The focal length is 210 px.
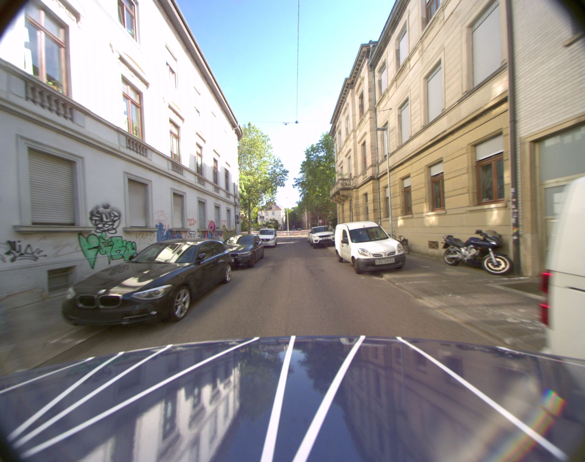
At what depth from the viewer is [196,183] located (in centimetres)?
1274

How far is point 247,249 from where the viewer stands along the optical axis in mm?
9325

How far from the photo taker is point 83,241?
5898 mm

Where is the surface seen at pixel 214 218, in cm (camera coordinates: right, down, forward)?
(-598, -111, 1542)

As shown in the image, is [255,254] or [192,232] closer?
[255,254]

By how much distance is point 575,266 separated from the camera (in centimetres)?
125

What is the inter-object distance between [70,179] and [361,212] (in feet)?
52.3

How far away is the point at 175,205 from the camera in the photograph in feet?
35.5

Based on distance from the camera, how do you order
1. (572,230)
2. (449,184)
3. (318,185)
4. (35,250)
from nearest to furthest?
(572,230) < (35,250) < (449,184) < (318,185)

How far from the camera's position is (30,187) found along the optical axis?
16.0 ft

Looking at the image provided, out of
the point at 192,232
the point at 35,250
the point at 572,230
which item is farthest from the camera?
the point at 192,232

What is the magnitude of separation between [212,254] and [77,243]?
12.4 ft

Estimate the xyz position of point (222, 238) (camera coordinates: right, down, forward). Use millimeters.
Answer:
(-5923, 400, 17024)

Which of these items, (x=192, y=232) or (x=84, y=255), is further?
(x=192, y=232)

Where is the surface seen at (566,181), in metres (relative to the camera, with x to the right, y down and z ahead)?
(5.88, -1.11, 4.42)

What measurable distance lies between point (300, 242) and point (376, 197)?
13253 mm

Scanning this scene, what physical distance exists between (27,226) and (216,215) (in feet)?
38.5

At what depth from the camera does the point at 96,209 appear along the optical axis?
6.31 m

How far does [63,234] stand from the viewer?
17.2 feet

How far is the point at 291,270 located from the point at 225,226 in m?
11.3

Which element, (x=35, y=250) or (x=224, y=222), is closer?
(x=35, y=250)

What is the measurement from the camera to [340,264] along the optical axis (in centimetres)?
947

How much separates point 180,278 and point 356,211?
604 inches
